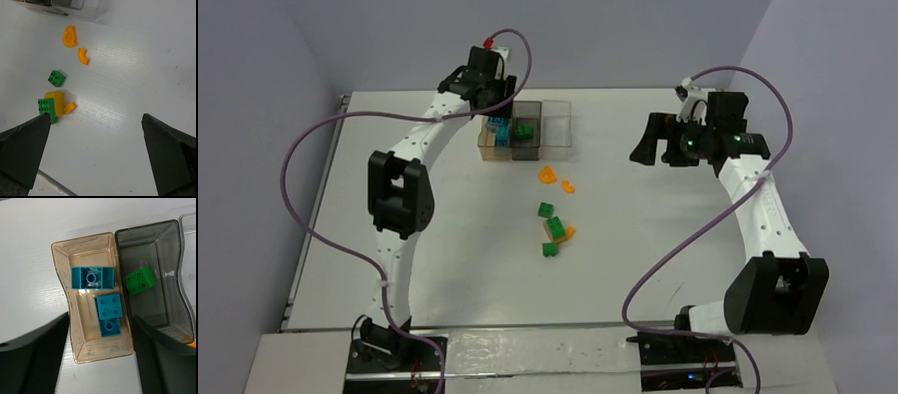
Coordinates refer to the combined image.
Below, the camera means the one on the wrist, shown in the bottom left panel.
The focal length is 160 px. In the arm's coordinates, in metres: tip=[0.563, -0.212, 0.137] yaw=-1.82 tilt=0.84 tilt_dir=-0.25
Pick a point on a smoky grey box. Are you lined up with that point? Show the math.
Smoky grey box: pixel (176, 279)
Going straight down, the gripper lands at: (102, 307)
Gap right in the picture ≈ 0.104 m
Gap up in the picture ≈ 0.039 m
Picture right, in the arm's axes = (cos(yaw), sin(yaw)) = (cos(-1.82), sin(-1.82)) = (-0.247, -0.969)
Picture up, in the arm's axes = (-sin(yaw), cos(yaw)) = (0.969, -0.247)
Move = gap right × picture right + gap up × picture up = 0.104 × (-0.247, -0.969) + 0.039 × (0.969, -0.247) = (0.012, -0.110) m
Target = tip + move = (0.563, -0.212) + (0.012, -0.110) = (0.575, -0.322) m
Length of the move = √(0.012² + (-0.110)²) = 0.111 m
Lined up (within 0.02 m)? 0.111 ≥ 0.02, so no
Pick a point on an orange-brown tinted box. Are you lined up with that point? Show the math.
Orange-brown tinted box: pixel (63, 279)
Going straight down, the gripper lands at: (102, 307)
Gap right in the picture ≈ -0.054 m
Gap up in the picture ≈ 0.037 m
Picture right, in the arm's axes = (cos(yaw), sin(yaw)) = (cos(-1.82), sin(-1.82)) = (-0.247, -0.969)
Picture up, in the arm's axes = (-sin(yaw), cos(yaw)) = (0.969, -0.247)
Move = gap right × picture right + gap up × picture up = -0.054 × (-0.247, -0.969) + 0.037 × (0.969, -0.247) = (0.049, 0.043) m
Target = tip + move = (0.563, -0.212) + (0.049, 0.043) = (0.612, -0.169) m
Length of the move = √(0.049² + 0.043²) = 0.065 m
Lined up (within 0.02 m)? 0.065 ≥ 0.02, so no
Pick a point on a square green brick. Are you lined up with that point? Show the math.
Square green brick: pixel (139, 279)
Going straight down, the gripper lands at: (102, 307)
Gap right in the picture ≈ 0.055 m
Gap up in the picture ≈ 0.040 m
Picture right, in the arm's axes = (cos(yaw), sin(yaw)) = (cos(-1.82), sin(-1.82)) = (-0.247, -0.969)
Picture up, in the arm's axes = (-sin(yaw), cos(yaw)) = (0.969, -0.247)
Move = gap right × picture right + gap up × picture up = 0.055 × (-0.247, -0.969) + 0.040 × (0.969, -0.247) = (0.025, -0.063) m
Target = tip + move = (0.563, -0.212) + (0.025, -0.063) = (0.588, -0.275) m
Length of the move = √(0.025² + (-0.063)²) = 0.068 m
Lined up (within 0.02 m)? 0.068 ≥ 0.02, so no
